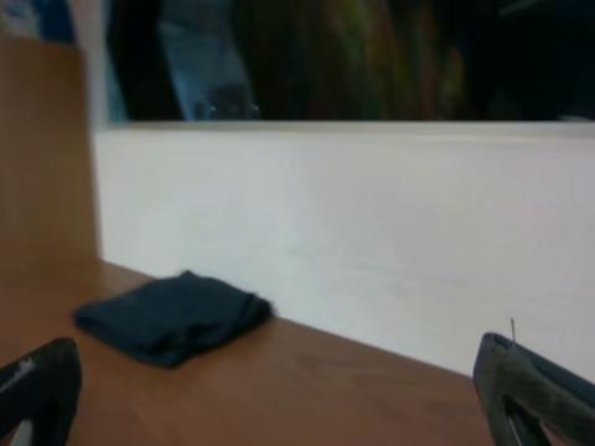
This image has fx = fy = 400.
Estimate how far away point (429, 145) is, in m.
0.577
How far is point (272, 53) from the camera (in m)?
0.725
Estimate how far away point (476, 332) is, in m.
0.576
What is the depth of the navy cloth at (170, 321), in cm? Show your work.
Physical size ≈ 25.3 cm
Endpoints: (107, 344), (248, 293)
Size in the image = √((248 - 107)² + (344 - 293)²) = 150 px
Depth = focal length · physical size / size in the image = 400 · 25.3 / 150 = 67.5 cm
